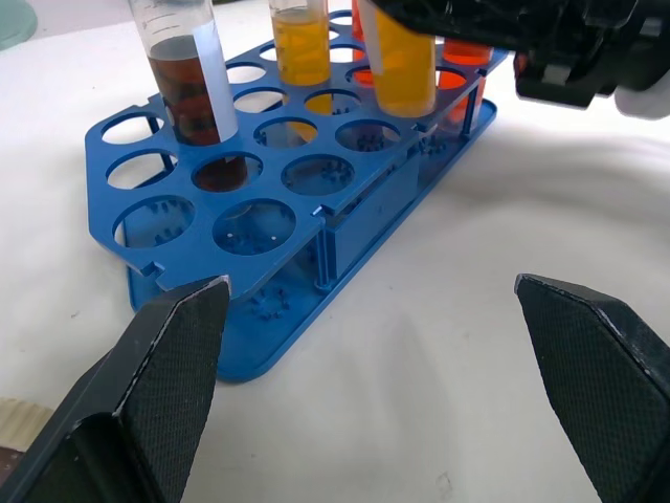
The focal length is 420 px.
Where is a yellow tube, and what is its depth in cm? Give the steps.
Location: (404, 64)
Opposite edges: (369, 62), (434, 51)
Apparent size = √((434 - 369)² + (62 - 51)²) = 66 px
Actual size ≈ 2.8 cm
Distance from the camera = focal length × actual size / apparent size = 420 × 2.8 / 66 = 17.8 cm
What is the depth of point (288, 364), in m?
0.157
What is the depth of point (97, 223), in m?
0.144
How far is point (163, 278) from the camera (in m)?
0.121
